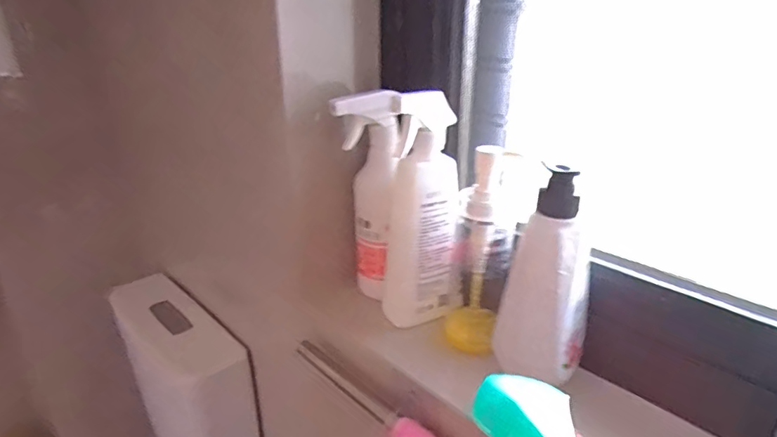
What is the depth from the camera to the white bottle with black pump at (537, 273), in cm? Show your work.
Edge pixels: (577, 168), (531, 378)
Actual size parallel to the image plane ≈ 17.5 cm
Size in the image = √((577 - 531)² + (378 - 168)²) = 215 px
Focal length ≈ 470 px
Distance from the camera = focal length × actual size / size in the image = 470 × 17.5 / 215 = 38.3 cm
